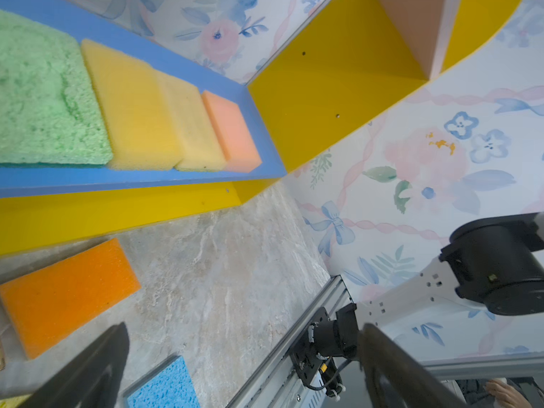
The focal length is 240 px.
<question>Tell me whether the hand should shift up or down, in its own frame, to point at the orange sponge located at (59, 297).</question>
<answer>Down</answer>
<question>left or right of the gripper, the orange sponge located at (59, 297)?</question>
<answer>Left</answer>
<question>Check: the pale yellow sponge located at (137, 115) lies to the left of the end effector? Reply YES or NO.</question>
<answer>YES</answer>
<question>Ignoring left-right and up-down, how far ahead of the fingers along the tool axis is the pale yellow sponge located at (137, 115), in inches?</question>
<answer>7in</answer>
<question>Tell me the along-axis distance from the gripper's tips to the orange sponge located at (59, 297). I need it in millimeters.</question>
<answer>119mm</answer>
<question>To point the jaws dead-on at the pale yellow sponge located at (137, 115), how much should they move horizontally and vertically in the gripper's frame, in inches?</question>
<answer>4in to the left; 2in up</answer>
